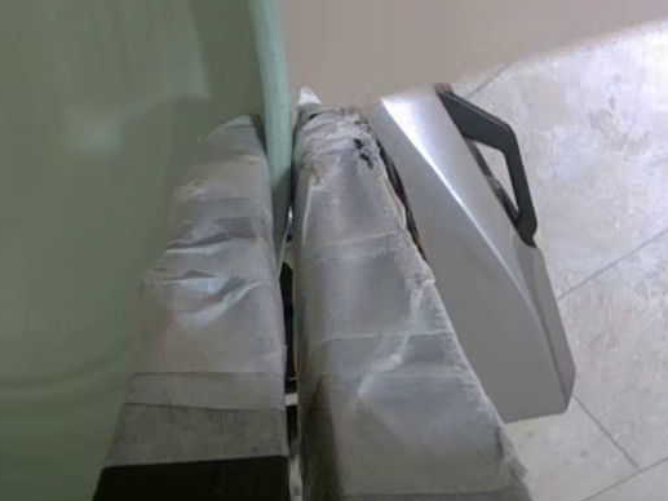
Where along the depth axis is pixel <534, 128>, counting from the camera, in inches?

Somewhere near 47.7 in.

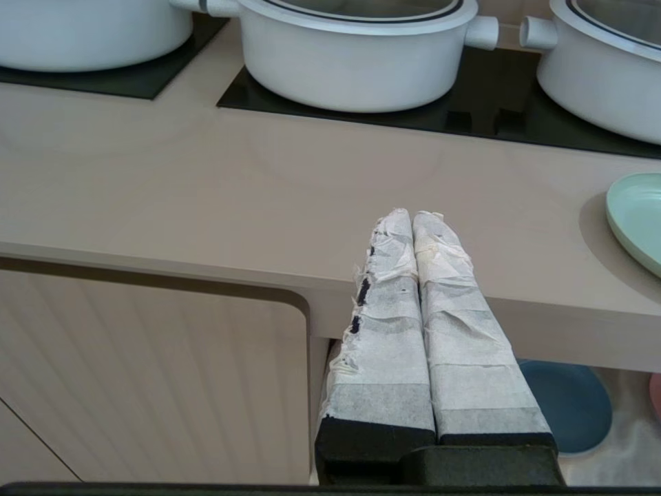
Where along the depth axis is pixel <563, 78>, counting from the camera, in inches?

Somewhere near 23.9 in.

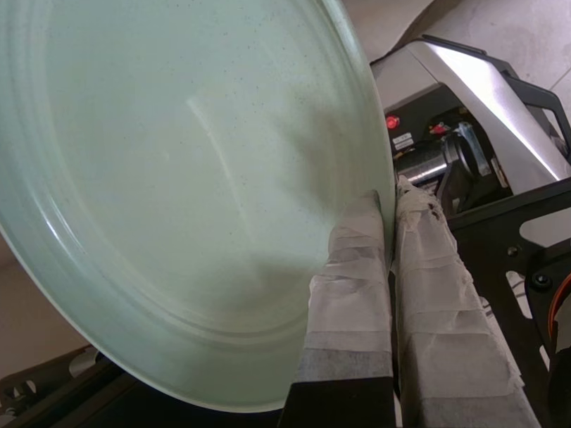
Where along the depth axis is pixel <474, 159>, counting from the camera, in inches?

Somewhere near 34.7 in.

